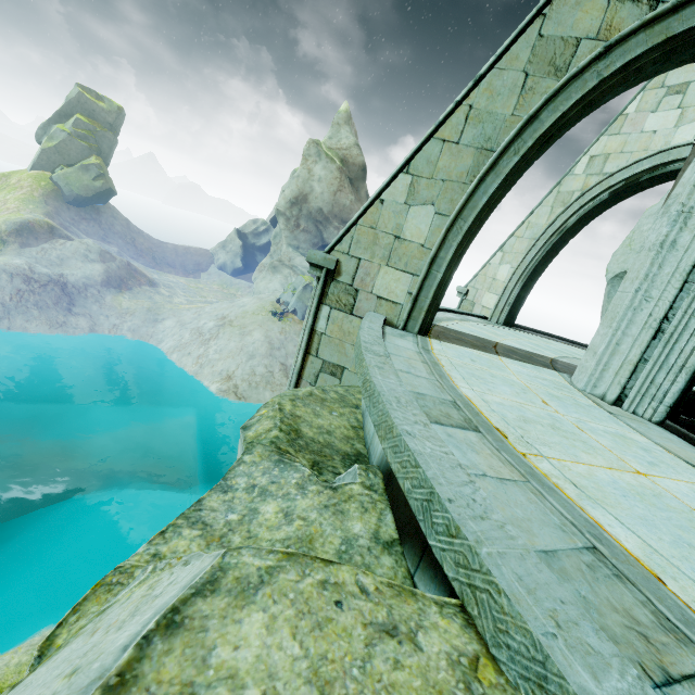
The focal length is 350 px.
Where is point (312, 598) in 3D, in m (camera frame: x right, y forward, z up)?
(-0.11, 1.09, -0.79)

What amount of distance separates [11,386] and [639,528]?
126 ft

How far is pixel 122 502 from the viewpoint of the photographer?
19.3 m

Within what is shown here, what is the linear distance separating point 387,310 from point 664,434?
11.2 ft

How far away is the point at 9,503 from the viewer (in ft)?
69.9

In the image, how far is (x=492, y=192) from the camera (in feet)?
13.9

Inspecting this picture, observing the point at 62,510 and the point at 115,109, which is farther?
the point at 115,109

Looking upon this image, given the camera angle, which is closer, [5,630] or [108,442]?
[5,630]

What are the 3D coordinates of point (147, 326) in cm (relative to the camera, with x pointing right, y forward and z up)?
(-2204, 3822, 233)

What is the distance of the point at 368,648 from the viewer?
994 mm

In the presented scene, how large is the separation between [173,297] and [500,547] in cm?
5163

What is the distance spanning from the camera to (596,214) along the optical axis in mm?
8391

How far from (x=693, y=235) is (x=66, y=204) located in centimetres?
6677

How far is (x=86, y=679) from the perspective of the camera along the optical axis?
84 cm

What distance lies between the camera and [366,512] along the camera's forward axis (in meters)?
2.18

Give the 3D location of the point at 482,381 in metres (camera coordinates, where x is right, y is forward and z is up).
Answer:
(1.38, 3.55, -0.35)

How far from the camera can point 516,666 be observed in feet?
3.15

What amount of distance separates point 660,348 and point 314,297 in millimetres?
4385

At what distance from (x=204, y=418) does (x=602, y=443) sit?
30691mm

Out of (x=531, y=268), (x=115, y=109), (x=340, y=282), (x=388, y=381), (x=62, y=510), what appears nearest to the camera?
(x=388, y=381)

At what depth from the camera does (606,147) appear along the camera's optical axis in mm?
7977

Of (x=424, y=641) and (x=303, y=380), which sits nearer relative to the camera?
(x=424, y=641)

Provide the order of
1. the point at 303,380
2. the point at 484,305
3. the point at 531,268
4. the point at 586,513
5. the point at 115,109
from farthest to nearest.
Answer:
the point at 115,109 → the point at 484,305 → the point at 531,268 → the point at 303,380 → the point at 586,513
